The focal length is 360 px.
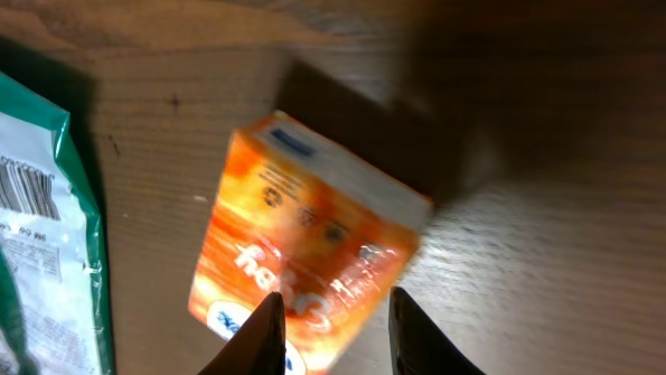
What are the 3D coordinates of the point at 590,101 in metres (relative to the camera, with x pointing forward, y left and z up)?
(0.079, -0.056, 0.019)

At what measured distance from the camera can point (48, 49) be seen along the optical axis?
123 millimetres

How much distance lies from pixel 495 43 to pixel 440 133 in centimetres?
2.4

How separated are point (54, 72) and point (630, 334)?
20.1 cm

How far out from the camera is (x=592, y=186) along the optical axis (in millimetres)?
86

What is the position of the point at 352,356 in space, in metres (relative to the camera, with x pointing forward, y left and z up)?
(0.144, -0.008, -0.067)

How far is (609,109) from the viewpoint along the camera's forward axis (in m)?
0.078

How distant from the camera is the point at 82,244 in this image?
0.158 meters

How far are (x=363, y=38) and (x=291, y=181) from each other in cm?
3.9

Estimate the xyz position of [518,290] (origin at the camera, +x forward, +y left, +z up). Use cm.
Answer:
(10.5, -5.4, -3.0)

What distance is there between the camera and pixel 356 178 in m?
0.094

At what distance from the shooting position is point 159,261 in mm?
157

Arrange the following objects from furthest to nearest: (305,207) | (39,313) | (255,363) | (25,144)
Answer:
(39,313), (25,144), (305,207), (255,363)

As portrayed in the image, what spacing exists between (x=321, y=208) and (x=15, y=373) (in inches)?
12.02

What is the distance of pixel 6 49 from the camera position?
130 mm

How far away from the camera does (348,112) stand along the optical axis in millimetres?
98

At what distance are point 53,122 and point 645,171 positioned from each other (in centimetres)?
16.9

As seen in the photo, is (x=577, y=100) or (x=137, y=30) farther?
(x=137, y=30)

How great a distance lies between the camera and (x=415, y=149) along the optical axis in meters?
0.097

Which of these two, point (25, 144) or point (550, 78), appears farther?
point (25, 144)

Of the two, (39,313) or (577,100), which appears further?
(39,313)

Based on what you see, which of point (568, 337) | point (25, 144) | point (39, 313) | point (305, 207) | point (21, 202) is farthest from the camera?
point (39, 313)

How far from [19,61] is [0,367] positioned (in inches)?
9.84
